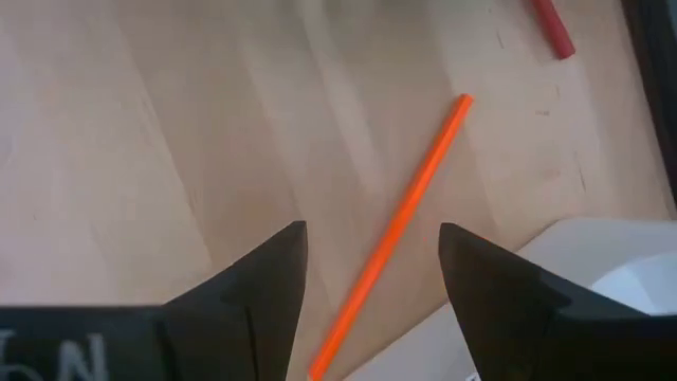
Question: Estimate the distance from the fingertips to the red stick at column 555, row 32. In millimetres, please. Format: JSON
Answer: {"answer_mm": 151}

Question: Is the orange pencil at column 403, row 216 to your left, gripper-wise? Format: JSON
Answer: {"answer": false}

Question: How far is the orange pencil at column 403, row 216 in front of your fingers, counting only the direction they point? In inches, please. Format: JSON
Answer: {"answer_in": 2.4}

